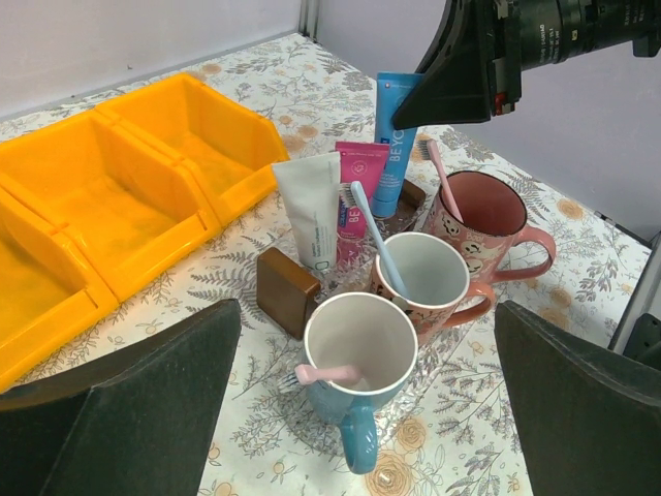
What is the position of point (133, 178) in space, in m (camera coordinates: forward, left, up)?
(0.503, 0.211, 0.075)

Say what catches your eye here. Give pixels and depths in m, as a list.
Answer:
- blue toothpaste tube (395, 134): 0.391 m
- brown block (286, 290): 0.387 m
- white toothpaste tube (312, 216): 0.354 m
- blue mug (358, 351): 0.370 m
- pink mug (488, 212): 0.442 m
- magenta tube (367, 165): 0.388 m

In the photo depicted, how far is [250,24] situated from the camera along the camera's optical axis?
2.615ft

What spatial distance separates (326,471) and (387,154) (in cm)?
26.9

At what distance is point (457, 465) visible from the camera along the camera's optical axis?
14.56 inches

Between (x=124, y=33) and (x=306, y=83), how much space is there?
264 millimetres

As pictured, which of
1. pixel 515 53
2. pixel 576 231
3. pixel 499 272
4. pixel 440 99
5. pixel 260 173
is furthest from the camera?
pixel 576 231

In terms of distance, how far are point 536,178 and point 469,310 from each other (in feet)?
1.400

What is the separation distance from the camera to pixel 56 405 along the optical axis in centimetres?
7.0

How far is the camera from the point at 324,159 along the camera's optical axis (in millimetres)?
324

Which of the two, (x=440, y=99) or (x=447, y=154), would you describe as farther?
(x=447, y=154)

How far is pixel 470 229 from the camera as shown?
1.258 feet

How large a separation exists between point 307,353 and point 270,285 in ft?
0.357

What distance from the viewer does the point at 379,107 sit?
14.99 inches

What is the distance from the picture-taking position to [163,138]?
1.890 feet

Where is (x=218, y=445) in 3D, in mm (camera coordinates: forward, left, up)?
(361, 89, -158)

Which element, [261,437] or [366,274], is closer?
[261,437]

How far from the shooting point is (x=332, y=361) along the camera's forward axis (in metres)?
0.370
